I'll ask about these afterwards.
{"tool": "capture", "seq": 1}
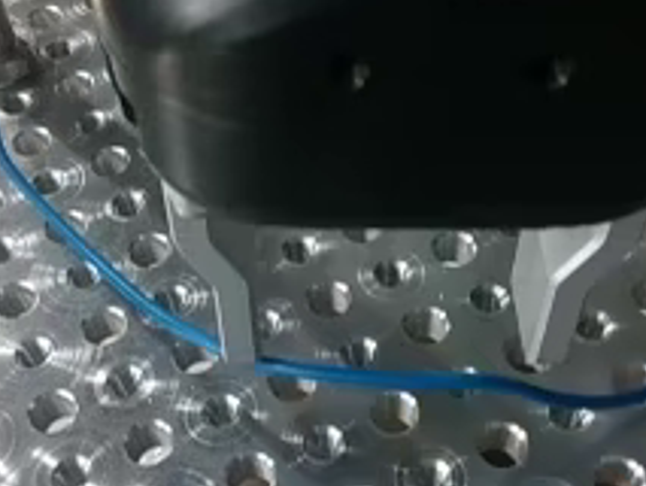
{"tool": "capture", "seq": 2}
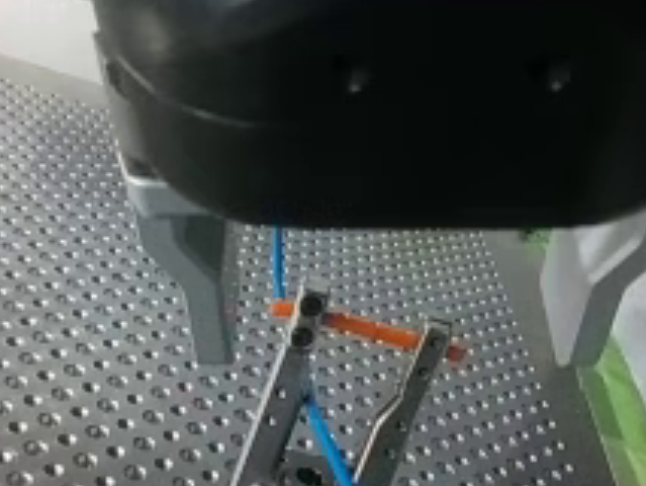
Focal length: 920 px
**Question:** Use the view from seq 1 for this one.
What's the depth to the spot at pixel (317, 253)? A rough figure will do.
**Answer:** 19 centimetres.

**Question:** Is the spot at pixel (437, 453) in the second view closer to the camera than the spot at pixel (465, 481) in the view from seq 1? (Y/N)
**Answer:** N.

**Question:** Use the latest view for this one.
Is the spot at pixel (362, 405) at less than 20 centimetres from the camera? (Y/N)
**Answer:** N.

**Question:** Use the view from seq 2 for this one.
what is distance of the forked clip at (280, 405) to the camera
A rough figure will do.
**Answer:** 18 centimetres.

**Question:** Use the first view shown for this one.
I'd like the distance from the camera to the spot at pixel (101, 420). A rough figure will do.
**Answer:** 17 centimetres.

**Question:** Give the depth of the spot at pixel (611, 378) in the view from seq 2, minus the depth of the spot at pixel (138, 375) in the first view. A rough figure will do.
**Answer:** 41 centimetres.

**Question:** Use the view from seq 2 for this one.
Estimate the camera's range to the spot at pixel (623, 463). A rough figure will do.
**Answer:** 49 centimetres.

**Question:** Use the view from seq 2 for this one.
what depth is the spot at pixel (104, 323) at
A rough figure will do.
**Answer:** 46 centimetres.

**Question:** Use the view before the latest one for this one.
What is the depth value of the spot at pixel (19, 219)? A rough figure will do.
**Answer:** 20 centimetres.

